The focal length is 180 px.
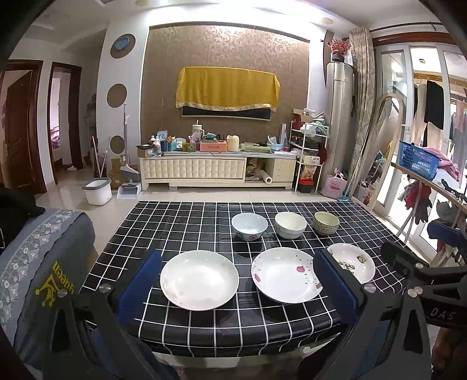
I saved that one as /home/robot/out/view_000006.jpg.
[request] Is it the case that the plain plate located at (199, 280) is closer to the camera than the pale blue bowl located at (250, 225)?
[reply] yes
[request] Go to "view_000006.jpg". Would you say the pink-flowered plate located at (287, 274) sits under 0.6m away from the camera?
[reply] yes
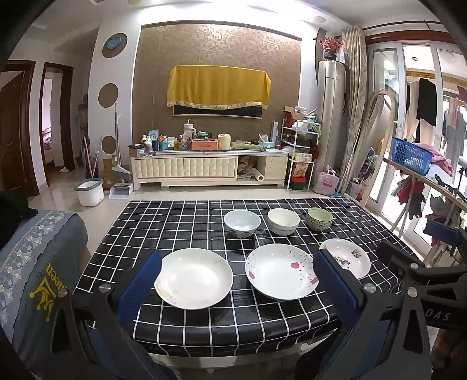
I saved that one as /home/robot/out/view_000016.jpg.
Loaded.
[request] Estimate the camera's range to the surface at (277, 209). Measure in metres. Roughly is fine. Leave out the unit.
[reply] 0.6
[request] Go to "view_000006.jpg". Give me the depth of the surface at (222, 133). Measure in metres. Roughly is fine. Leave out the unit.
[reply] 2.0
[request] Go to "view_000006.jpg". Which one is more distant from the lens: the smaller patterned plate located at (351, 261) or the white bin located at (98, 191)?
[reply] white bin
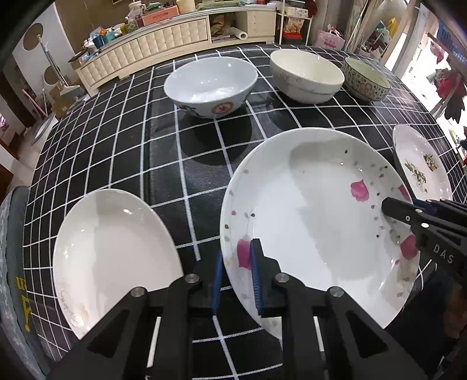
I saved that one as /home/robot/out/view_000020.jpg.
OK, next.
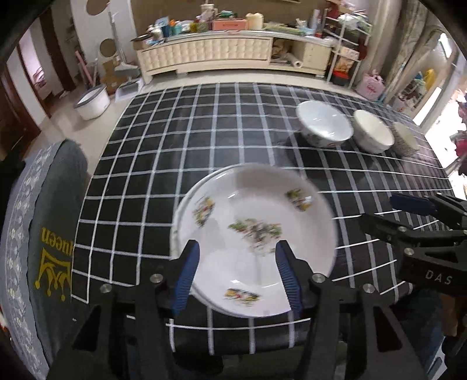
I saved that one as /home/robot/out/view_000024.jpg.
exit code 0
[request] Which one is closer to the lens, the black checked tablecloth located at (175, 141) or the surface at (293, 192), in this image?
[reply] surface at (293, 192)
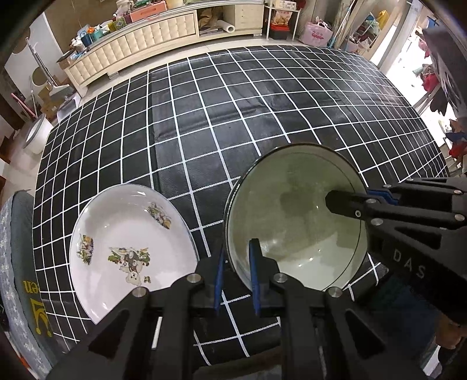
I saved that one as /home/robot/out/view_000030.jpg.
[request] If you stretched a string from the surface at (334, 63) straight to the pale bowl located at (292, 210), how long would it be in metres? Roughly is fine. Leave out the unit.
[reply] 0.5
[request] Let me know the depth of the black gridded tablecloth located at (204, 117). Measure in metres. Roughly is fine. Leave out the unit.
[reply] 0.3
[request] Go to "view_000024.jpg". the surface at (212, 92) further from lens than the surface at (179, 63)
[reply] no
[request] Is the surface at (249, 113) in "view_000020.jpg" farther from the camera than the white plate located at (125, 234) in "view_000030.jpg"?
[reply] yes
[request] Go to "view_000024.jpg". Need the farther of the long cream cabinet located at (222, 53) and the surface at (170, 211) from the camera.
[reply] long cream cabinet located at (222, 53)
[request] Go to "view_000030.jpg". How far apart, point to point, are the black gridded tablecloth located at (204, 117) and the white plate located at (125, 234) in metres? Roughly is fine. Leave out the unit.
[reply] 0.2
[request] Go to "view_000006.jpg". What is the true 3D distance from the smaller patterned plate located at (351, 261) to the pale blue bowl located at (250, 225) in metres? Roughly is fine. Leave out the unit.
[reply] 0.4
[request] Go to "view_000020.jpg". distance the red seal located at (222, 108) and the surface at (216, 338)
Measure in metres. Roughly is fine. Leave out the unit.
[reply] 0.2
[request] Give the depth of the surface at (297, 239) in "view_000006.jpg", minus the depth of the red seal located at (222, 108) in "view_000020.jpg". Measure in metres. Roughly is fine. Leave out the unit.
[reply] 0.4
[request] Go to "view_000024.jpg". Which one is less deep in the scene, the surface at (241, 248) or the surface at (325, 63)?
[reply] surface at (241, 248)
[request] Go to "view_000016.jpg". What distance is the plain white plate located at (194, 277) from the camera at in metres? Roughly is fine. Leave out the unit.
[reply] 0.4
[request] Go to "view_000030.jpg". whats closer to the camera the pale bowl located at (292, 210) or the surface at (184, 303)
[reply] surface at (184, 303)
